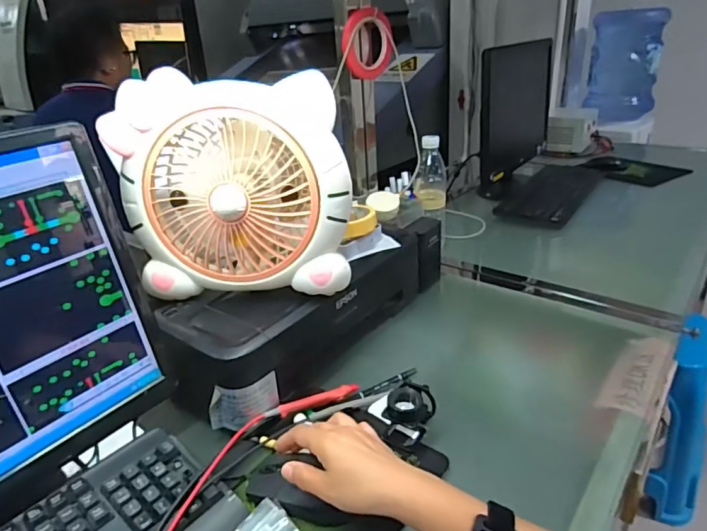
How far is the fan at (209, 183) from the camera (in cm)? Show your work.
Endpoints: (120, 183), (352, 183)
Physical span ≈ 26.7 cm
Apparent span = 352 − 120 = 232 px
Focal length ≈ 490 px
Distance from the camera = focal length × physical span ÷ apparent span = 490 × 26.7 ÷ 232 = 56.4 cm
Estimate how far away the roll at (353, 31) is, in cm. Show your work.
Endpoints: (367, 6), (367, 80)
Physical span ≈ 13.2 cm
Apparent span = 80 − 6 = 74 px
Distance from the camera = focal length × physical span ÷ apparent span = 490 × 13.2 ÷ 74 = 87.4 cm
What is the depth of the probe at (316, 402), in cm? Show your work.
Endpoints: (263, 416), (358, 387)
Physical span ≈ 12.1 cm
Apparent span = √((358 − 263)² + (416 − 387)²) = 99 px
Distance from the camera = focal length × physical span ÷ apparent span = 490 × 12.1 ÷ 99 = 59.9 cm
